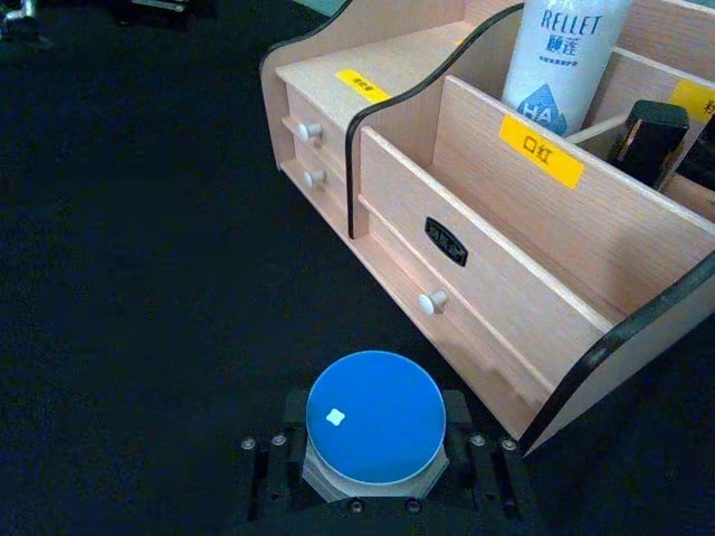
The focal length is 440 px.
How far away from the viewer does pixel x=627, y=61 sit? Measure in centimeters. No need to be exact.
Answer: 22 centimeters.
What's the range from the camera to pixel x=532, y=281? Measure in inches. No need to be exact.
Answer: 7 inches.
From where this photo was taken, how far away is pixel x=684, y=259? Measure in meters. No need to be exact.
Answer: 0.17 meters.
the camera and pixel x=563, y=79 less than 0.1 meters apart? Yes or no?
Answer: No.
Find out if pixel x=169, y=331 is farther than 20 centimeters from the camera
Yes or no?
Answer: Yes.
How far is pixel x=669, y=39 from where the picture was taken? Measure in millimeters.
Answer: 243 millimeters.
